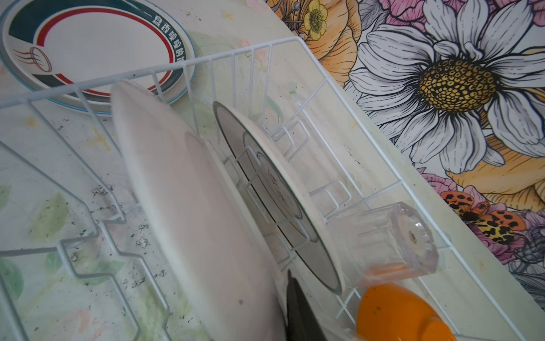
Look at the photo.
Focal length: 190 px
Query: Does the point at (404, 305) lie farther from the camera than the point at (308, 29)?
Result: no
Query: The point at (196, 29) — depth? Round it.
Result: 34 cm
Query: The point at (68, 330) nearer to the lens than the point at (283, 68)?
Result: yes
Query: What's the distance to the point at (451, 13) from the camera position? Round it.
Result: 29 cm
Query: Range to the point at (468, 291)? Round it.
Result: 36 cm
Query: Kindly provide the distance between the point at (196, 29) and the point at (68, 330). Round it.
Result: 41 cm
